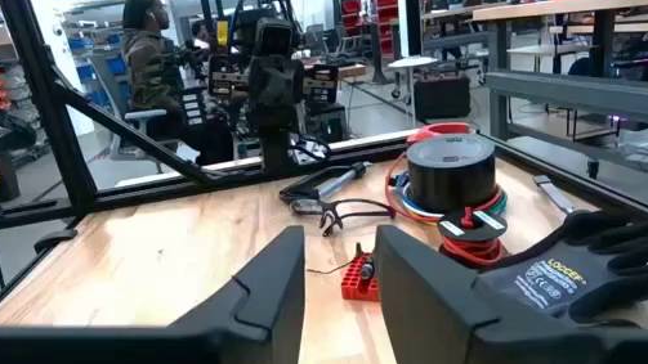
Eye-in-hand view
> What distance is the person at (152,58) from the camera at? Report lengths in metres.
Estimated at 2.513 m.
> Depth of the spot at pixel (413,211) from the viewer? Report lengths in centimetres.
53.3 cm or so.
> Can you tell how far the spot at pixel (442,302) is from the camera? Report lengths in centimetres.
6.8 cm or so.
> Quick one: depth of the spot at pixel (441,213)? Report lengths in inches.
Its depth is about 19.7 in.
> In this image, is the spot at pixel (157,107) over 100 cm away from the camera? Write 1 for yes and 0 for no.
1
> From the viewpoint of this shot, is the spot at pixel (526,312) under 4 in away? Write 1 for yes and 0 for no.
1
